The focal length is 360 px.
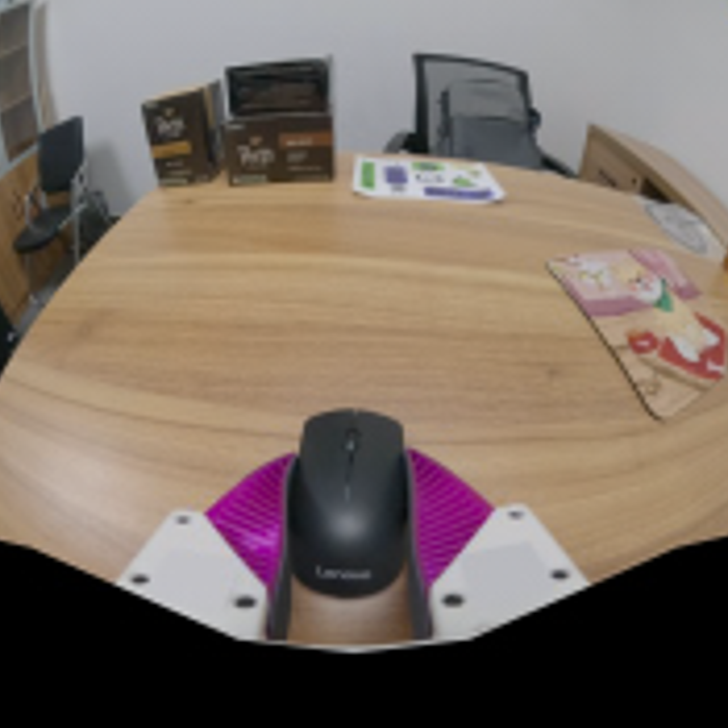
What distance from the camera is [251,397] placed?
0.765 ft

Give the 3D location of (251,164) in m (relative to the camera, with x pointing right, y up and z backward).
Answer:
(-0.147, 0.257, -0.407)

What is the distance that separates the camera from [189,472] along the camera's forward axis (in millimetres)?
196

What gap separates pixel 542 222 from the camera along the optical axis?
1.268 feet

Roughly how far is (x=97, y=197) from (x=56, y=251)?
436 millimetres

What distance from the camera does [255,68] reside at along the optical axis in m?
0.31

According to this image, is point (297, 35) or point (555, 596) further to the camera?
point (297, 35)

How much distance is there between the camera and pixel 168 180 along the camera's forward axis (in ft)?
1.42

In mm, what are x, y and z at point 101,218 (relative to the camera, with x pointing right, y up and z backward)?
(-1454, 759, -1498)

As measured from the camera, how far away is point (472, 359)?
10.06 inches

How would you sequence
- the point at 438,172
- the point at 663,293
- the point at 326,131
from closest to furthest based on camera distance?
the point at 663,293 → the point at 326,131 → the point at 438,172

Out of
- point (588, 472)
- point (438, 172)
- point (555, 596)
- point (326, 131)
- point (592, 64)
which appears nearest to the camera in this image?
point (555, 596)

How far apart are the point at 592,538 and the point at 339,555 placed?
162 mm

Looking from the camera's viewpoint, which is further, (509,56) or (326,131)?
(509,56)

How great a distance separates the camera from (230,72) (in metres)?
0.31

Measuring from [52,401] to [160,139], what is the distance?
0.39 metres

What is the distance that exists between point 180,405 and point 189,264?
16.9cm

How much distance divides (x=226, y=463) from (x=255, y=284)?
0.541 feet

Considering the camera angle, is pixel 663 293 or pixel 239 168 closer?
pixel 663 293

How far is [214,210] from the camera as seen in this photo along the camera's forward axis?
0.39 metres

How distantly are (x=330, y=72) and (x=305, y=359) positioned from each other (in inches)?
14.27

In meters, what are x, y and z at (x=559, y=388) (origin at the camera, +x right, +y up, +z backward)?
(0.142, -0.021, -0.238)

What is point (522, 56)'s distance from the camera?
1005mm
